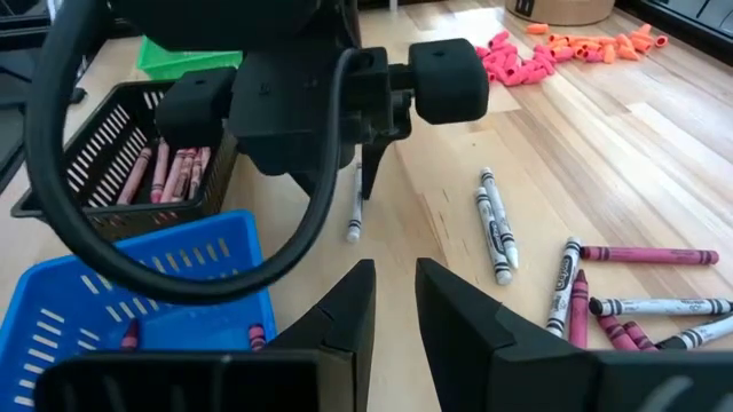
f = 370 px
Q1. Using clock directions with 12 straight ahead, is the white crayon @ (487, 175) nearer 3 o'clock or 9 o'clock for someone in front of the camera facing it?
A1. 9 o'clock

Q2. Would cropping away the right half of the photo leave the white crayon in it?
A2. no

